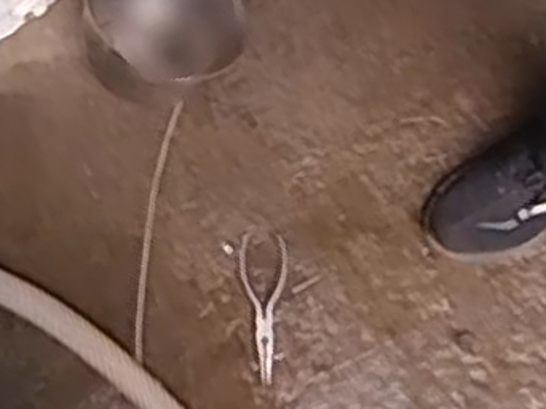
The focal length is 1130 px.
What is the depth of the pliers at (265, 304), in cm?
123.5
